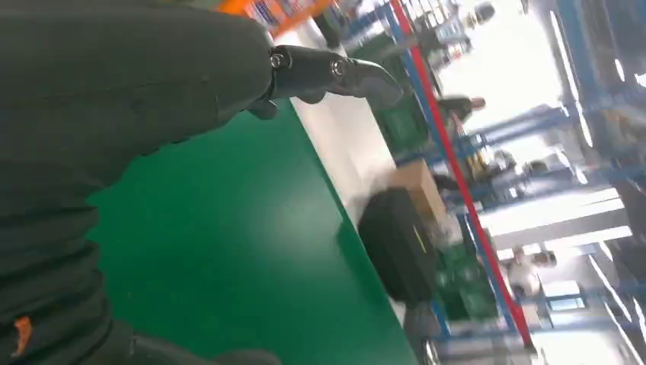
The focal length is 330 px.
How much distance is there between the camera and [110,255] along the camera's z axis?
0.28 meters
